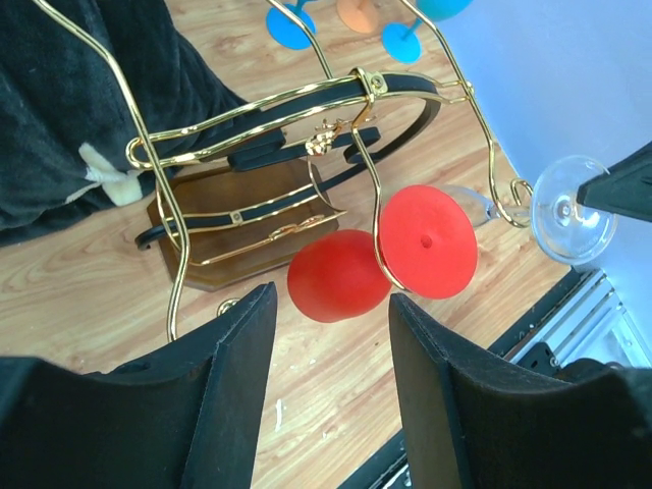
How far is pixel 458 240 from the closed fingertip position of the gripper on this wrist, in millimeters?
144

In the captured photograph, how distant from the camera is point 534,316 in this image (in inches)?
25.24

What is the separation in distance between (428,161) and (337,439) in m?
0.419

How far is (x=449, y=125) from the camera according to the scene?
0.657 meters

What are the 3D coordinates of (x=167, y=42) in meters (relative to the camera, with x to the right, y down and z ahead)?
(-0.135, -0.169, 0.322)

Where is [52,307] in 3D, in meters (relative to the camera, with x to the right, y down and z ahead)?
(-0.281, 0.059, 0.395)

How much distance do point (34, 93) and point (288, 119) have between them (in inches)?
6.57

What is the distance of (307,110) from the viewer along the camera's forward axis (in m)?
0.219

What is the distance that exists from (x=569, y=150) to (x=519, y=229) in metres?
0.157

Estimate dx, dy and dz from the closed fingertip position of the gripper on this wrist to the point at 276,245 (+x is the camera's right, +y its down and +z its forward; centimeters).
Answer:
(-6.7, -2.2, 33.3)

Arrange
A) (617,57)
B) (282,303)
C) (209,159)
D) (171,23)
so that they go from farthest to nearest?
1. (617,57)
2. (282,303)
3. (171,23)
4. (209,159)

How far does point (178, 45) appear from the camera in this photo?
0.336 meters

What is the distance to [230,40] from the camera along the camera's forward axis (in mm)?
536

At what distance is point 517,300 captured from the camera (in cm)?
63.0

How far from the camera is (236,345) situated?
0.093 metres

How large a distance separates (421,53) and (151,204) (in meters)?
0.503

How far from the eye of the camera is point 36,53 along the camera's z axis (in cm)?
23.5

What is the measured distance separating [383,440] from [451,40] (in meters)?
0.688

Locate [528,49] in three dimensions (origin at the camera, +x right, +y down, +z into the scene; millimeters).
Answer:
(317, -321, 636)

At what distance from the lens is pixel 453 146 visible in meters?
0.650

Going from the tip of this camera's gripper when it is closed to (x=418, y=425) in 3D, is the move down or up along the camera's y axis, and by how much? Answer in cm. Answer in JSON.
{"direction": "down", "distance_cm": 2.4}

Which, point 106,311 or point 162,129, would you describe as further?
point 106,311

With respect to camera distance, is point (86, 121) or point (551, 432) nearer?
point (551, 432)

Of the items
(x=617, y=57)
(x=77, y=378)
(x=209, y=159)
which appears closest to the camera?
(x=77, y=378)

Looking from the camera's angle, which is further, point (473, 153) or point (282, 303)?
point (473, 153)

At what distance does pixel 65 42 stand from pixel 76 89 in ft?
0.095

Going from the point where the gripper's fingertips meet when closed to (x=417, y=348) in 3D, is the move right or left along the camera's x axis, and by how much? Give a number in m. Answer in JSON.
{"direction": "right", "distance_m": 0.022}
